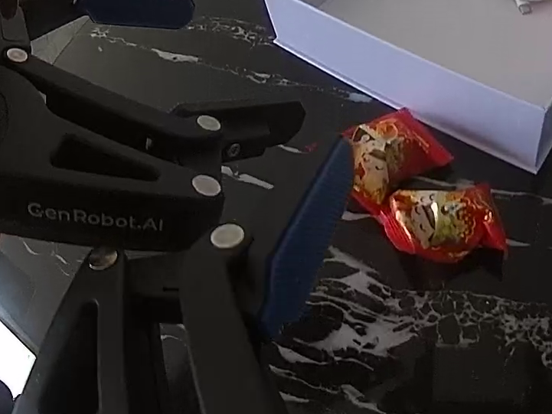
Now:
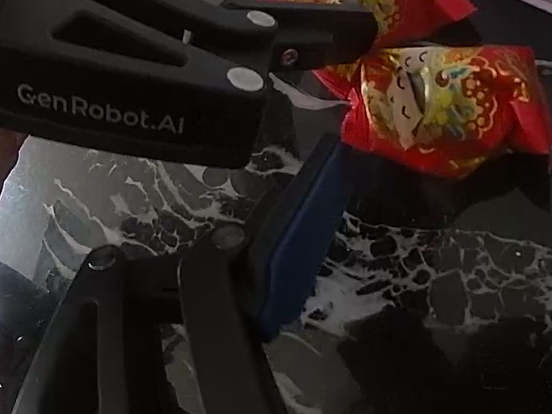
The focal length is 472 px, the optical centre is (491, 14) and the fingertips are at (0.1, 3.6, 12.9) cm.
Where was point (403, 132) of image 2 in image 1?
[422, 239]
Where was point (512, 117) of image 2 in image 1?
[484, 229]
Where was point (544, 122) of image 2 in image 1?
[501, 231]
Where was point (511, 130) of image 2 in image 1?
[483, 236]
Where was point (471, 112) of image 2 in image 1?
[461, 228]
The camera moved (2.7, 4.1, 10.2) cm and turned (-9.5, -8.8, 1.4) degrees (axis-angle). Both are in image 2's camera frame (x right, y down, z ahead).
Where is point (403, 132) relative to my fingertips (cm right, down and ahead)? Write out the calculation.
In image 1: (422, 239)
Lens distortion: significant, but it mostly cancels in the depth
Without the rotation = (422, 239) rotated by (9.5, 8.8, -1.4) degrees = (501, 148)
Parallax in x = 501 - 403 = 98 px
Pixels from centre = 501 - 491 = 10 px
Depth = (focal length × move right - pixels from centre × move ahead) / parallax = (472 × 2.7 - 10 × 10.2) / 98 = (1274.4 - 102) / 98 = 1172.4 / 98 = 12.0 cm
Right of the camera ≈ -2.3 cm
Down from the camera ≈ 3.1 cm
From the fingertips = (right, down, depth) - fingertips = (-2.3, 3.1, 12.0) - (0.1, 3.6, 12.9) = (-2.4, -0.5, -0.9) cm
Between the fingers? maybe
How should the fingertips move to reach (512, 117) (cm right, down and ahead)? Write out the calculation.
In image 1: (484, 229)
Lens distortion: significant, but it mostly cancels in the depth
Without the rotation = (484, 229) rotated by (9.5, 8.8, -1.4) degrees = (559, 141)
Parallax in x = 559 - 512 = 47 px
Pixels from centre = 559 - 491 = 68 px
Depth = (focal length × move right - pixels from centre × move ahead) / parallax = (472 × 2.7 - 68 × 10.2) / 47 = (1274.4 - 693.6) / 47 = 580.8 / 47 = 12.4 cm
Right of the camera = (x - centre x) × depth / focal length = (512 - 491) × 12.4 / 472 = 0.6 cm
Down from the camera = (y - centre y) × depth / focal length = (117 - 14) × 12.4 / 472 = 2.7 cm
From the fingertips = (right, down, depth) - fingertips = (0.6, 2.7, 12.4) - (0.1, 3.6, 12.9) = (0.5, -0.9, -0.5) cm
Between the fingers? maybe
